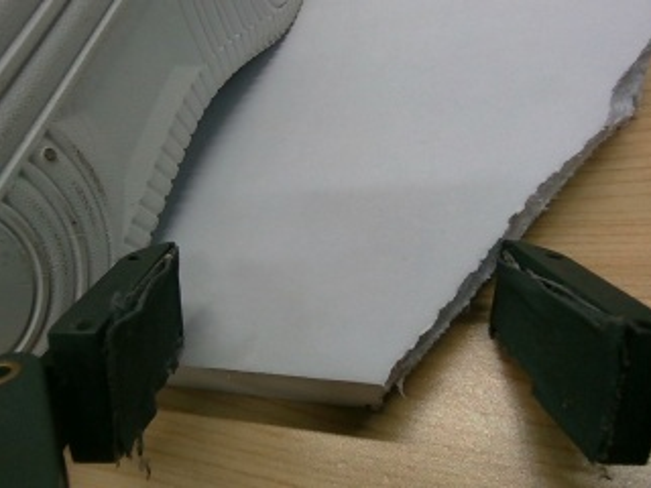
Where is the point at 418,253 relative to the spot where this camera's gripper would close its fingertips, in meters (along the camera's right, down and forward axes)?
(0.021, -0.006, 0.000)

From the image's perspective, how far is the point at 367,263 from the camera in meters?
0.115

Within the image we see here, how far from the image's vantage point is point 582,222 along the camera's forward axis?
0.396 feet

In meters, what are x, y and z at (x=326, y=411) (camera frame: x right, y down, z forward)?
(0.000, 0.043, 0.112)

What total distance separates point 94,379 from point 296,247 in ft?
0.221

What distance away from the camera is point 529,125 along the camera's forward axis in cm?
12.2

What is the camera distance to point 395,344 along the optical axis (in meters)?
0.102

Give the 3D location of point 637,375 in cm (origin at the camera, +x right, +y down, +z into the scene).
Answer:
(4.3, 1.8, 6.3)

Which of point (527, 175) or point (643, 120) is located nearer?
point (527, 175)

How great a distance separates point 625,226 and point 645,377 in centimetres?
6.7

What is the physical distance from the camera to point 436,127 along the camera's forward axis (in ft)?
0.433

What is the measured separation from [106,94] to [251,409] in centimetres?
9.1

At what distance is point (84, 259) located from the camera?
108mm

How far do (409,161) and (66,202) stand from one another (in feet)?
0.299

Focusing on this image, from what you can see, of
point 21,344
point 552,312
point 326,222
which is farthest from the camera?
point 326,222

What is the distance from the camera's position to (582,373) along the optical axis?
0.069 meters

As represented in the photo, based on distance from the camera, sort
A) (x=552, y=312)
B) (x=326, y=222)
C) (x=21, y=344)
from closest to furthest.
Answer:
(x=552, y=312), (x=21, y=344), (x=326, y=222)

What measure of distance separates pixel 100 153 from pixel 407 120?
8.8cm

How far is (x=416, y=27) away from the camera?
0.519 feet

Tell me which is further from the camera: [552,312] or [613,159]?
[613,159]

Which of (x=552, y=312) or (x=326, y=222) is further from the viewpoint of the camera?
(x=326, y=222)

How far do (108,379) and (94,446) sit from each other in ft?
0.040

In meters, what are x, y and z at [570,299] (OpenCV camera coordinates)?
(0.039, 0.009, 0.073)

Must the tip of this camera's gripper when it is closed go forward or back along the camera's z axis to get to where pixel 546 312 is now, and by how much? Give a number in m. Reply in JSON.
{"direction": "back", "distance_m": 0.036}

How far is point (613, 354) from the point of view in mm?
63

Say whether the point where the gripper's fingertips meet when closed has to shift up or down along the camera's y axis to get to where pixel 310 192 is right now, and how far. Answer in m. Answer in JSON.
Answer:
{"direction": "up", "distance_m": 0.024}

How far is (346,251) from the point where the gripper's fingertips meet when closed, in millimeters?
10
